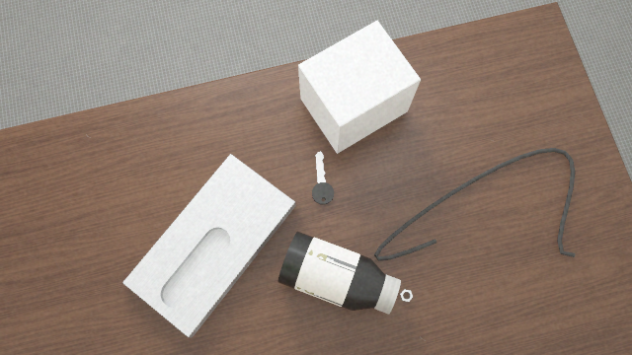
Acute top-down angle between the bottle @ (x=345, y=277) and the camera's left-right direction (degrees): 21 deg
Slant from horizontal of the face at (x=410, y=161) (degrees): 0 deg
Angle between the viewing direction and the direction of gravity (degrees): 15 deg
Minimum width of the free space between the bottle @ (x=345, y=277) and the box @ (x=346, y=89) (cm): 8.5 centimetres
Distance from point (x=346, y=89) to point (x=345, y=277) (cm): 15.4 centimetres
